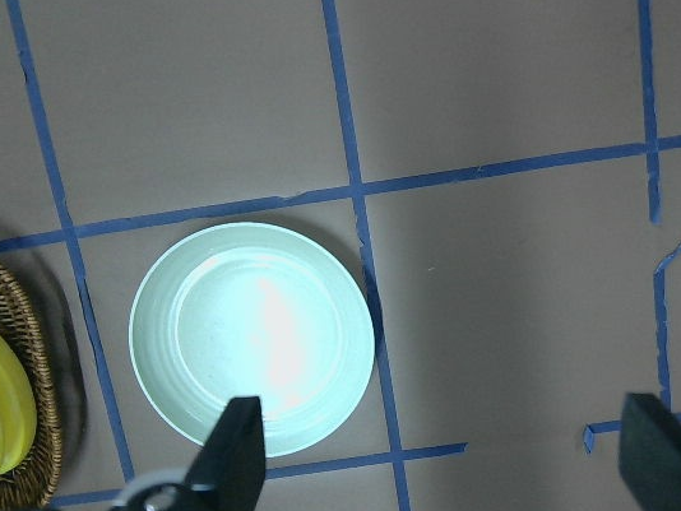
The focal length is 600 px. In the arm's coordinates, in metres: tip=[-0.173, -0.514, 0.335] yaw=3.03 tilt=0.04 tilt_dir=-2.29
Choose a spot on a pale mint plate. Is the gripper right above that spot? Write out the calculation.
Pale mint plate: pixel (248, 310)
Going straight down, the gripper lands at: (411, 244)
Error right in the image: about -0.136 m
Error up in the image: about -0.051 m
Image right, in the arm's axes = (cos(yaw), sin(yaw)) = (cos(3.03), sin(3.03)) = (-0.994, 0.111)
Image up, in the arm's axes = (-sin(yaw), cos(yaw)) = (-0.111, -0.994)
Move = error right * image right + error up * image up = -0.136 * (-0.994, 0.111) + (-0.051) * (-0.111, -0.994) = (0.141, 0.036) m
Target = tip + move = (-0.173, -0.514) + (0.141, 0.036) = (-0.032, -0.478) m
Distance to move = sqrt(0.141^2 + 0.036^2) = 0.146 m
Lined up (within 0.02 m)? 0.146 >= 0.02, so no
